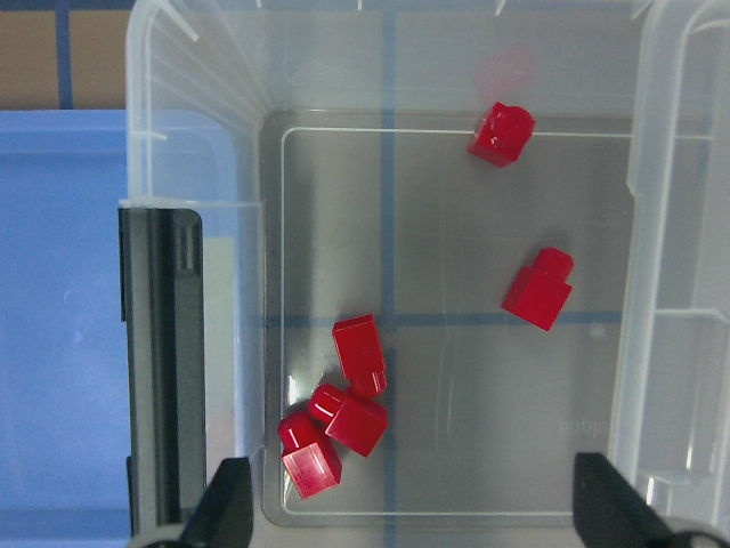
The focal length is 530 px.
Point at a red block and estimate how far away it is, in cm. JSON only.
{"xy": [538, 293], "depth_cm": 37.3}
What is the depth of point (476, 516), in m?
0.43
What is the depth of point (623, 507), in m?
0.12
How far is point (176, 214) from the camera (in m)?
0.23
